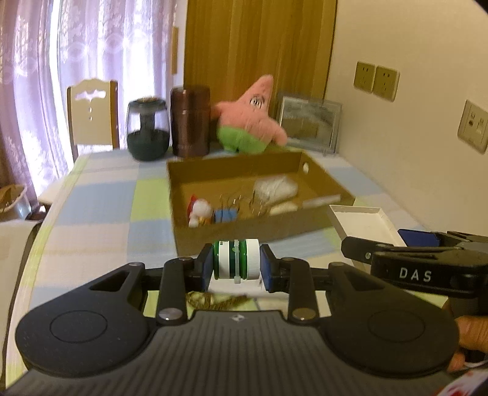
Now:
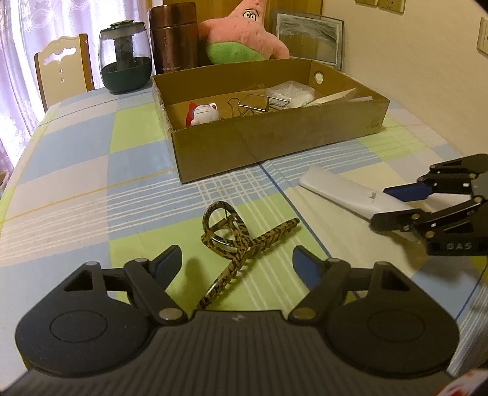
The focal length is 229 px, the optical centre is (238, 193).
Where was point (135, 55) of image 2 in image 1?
[156, 128]
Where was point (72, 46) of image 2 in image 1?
[103, 89]
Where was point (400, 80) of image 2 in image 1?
[385, 165]
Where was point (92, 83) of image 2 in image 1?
[117, 129]
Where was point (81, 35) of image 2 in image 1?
[112, 82]
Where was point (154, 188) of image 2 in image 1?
[160, 257]
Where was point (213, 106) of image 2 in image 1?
[208, 202]
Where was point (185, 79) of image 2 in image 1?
[193, 166]
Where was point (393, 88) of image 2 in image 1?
[377, 172]
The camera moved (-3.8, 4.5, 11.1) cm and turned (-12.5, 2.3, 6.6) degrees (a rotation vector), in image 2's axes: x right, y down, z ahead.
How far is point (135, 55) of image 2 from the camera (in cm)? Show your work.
Match in image 1: (156, 128)
Lens distortion: too large to triangulate
Depth ≈ 40.1 cm
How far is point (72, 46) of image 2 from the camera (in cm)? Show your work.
Match in image 1: (103, 89)
Lens distortion: too large to triangulate
Depth ≈ 68.1 cm
